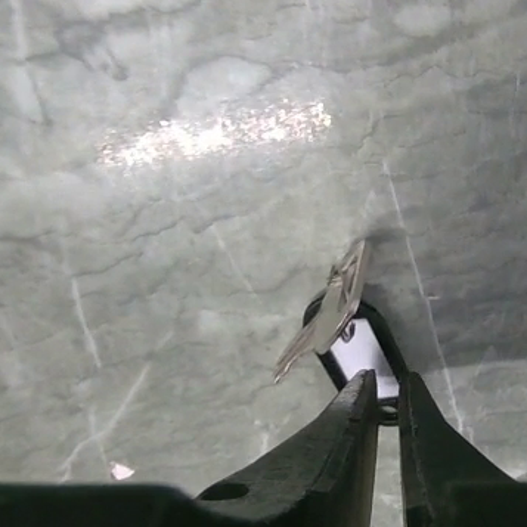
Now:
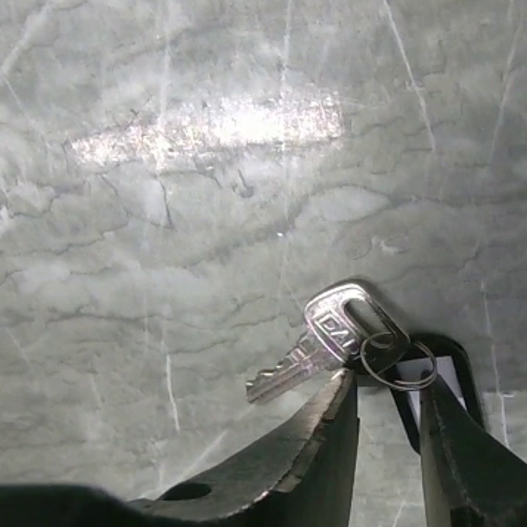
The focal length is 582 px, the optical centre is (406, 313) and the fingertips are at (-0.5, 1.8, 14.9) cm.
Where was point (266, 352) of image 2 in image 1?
[173, 265]
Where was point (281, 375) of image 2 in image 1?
[194, 292]
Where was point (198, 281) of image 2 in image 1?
[89, 186]
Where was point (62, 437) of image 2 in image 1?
out of view
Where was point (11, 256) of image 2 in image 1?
out of view
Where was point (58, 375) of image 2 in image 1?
out of view
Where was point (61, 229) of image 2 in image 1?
out of view
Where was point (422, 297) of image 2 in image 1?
[325, 186]
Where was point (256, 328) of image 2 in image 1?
[158, 238]
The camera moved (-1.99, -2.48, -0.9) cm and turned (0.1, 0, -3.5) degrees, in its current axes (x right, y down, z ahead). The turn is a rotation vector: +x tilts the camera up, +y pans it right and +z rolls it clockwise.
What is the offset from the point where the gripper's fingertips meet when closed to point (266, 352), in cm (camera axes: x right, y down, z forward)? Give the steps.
In image 1: (173, 265)
Lens distortion: small
Without the rotation = (173, 265) rotated by (-0.1, 0, 3.5) degrees = (176, 252)
Parallax in y = 252 - 352 = -100 px
Pixels from centre = 252 - 313 = -61 px
Depth = (focal length * move down - pixels from centre * move ahead) / parallax = (582 * (-2.48) - (-61) * (-0.9)) / (-100) = (-1443.36 - 54.9) / (-100) = -1498.26 / (-100) = 15.0 cm
Right of the camera = (x - centre x) * depth / focal length = (266 - 406) * 15.0 / 582 = -3.6 cm
Down from the camera = (y - centre y) * depth / focal length = (352 - 313) * 15.0 / 582 = 1.0 cm
From the fingertips = (right, down, depth) - fingertips = (-3.6, 1.0, 15.0) - (-0.5, 1.8, 14.9) = (-3.1, -0.8, 0.1) cm
Would the fingertips close on that exact spot? maybe
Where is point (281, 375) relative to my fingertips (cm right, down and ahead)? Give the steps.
In image 1: (194, 292)
Lens distortion: small
Without the rotation = (194, 292) rotated by (-0.1, 0, 3.5) degrees = (196, 280)
Parallax in y = 280 - 375 = -95 px
Pixels from centre = 280 - 313 = -33 px
Depth = (focal length * move down - pixels from centre * move ahead) / parallax = (582 * (-2.48) - (-33) * (-0.9)) / (-95) = (-1443.36 - 29.7) / (-95) = -1473.06 / (-95) = 15.5 cm
Right of the camera = (x - centre x) * depth / focal length = (281 - 406) * 15.5 / 582 = -3.3 cm
Down from the camera = (y - centre y) * depth / focal length = (375 - 313) * 15.5 / 582 = 1.7 cm
From the fingertips = (right, down, depth) - fingertips = (-3.3, 1.7, 15.5) - (-0.5, 1.8, 14.9) = (-2.8, -0.1, 0.6) cm
Would the fingertips close on that exact spot? maybe
